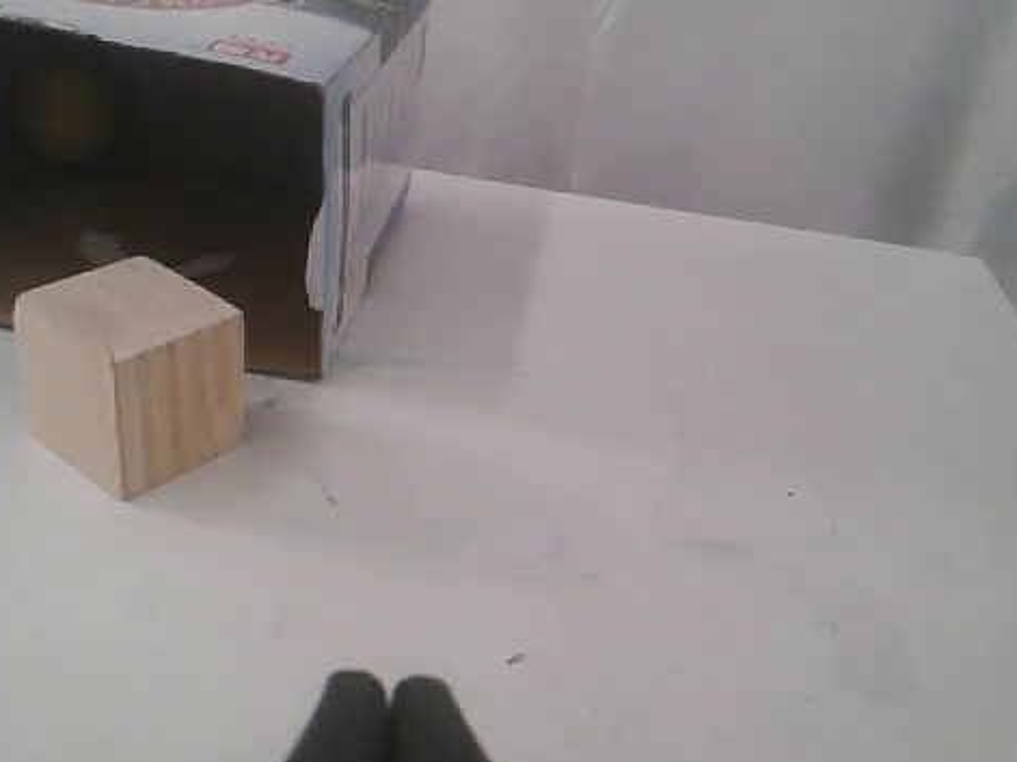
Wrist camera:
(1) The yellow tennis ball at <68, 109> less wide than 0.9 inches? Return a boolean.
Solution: False
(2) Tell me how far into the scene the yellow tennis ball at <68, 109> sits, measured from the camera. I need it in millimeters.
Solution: Approximately 622 millimeters
